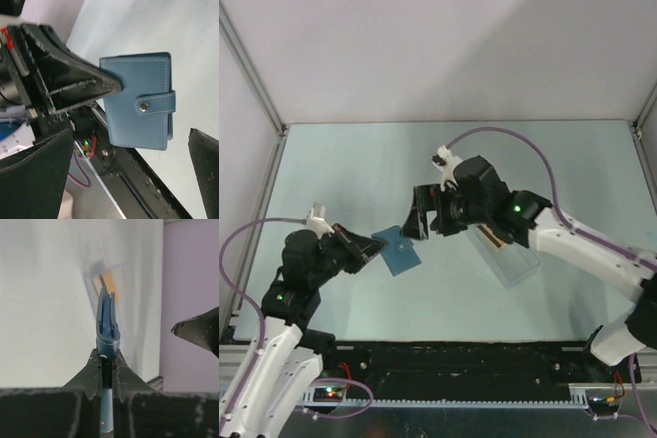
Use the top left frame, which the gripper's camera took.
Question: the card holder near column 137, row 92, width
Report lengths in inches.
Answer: 3.2in

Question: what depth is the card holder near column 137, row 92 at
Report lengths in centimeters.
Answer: 22.0cm

